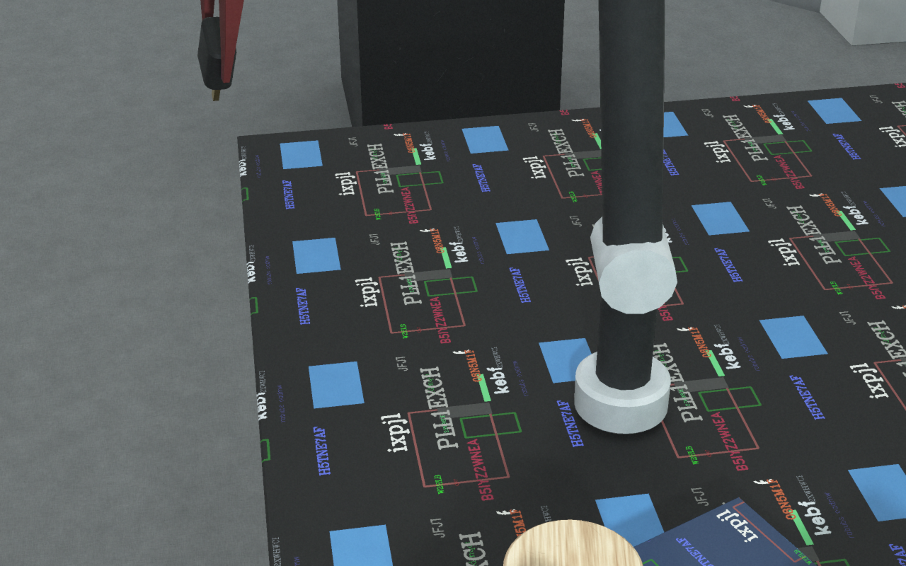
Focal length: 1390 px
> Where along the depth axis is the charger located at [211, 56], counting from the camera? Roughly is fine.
About 92 cm
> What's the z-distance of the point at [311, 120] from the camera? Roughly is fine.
About 351 cm
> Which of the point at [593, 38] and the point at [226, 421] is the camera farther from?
The point at [593, 38]
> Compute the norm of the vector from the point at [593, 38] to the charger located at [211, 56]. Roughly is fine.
About 309 cm
